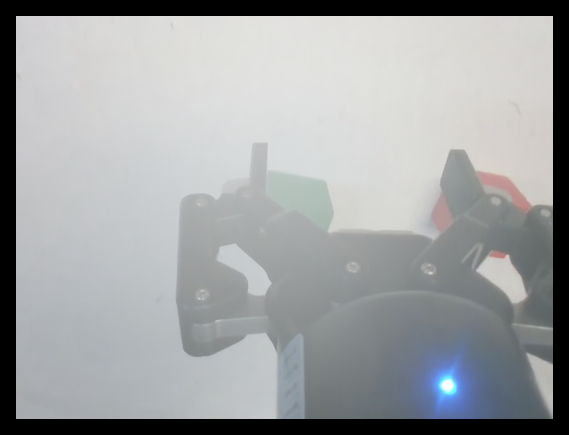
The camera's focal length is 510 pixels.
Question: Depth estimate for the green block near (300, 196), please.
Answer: 38.7 centimeters

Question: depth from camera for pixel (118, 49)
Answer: 34.7 centimeters

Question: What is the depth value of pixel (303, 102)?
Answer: 37.5 centimeters

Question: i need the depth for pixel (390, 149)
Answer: 40.1 centimeters

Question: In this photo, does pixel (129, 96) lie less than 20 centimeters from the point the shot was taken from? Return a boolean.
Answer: false

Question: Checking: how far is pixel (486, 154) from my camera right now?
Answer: 40.9 centimeters

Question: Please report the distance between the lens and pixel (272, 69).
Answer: 36.0 centimeters

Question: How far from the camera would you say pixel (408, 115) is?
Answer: 38.6 centimeters

